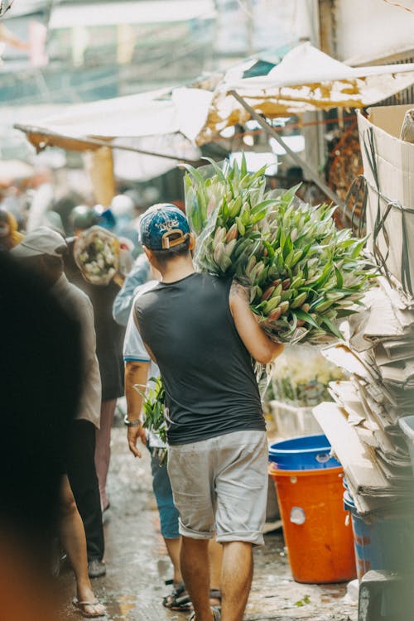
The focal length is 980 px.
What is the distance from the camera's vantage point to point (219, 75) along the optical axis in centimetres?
920

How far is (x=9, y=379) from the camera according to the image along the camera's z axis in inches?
145

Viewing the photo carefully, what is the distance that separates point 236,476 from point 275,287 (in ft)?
3.10

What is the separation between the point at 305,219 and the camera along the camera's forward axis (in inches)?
193

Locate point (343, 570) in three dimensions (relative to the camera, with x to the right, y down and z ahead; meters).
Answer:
(0.86, 1.64, 6.17)

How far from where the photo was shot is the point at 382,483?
482cm

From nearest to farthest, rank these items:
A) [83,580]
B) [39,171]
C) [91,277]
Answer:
[83,580] → [91,277] → [39,171]

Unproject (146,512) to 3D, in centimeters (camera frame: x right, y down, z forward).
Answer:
(-52, 174, 841)

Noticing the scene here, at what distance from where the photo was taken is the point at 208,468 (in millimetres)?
4848

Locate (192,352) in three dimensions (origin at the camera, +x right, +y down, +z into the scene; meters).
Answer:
(-0.07, 0.21, 4.83)

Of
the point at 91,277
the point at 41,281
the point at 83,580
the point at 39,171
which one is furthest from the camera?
the point at 39,171

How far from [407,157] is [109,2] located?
22656 mm

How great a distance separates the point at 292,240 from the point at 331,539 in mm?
2216

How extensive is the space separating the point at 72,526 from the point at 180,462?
1.13 metres

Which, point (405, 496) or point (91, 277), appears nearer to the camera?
point (405, 496)

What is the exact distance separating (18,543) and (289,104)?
5.40 metres

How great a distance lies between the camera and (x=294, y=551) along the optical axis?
20.4 feet

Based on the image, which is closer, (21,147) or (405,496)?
(405,496)

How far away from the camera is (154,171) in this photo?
1530 cm

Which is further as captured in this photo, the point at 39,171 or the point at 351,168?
the point at 39,171

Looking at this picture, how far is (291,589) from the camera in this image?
20.3ft

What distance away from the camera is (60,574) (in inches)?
262

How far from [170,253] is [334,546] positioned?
91.7 inches
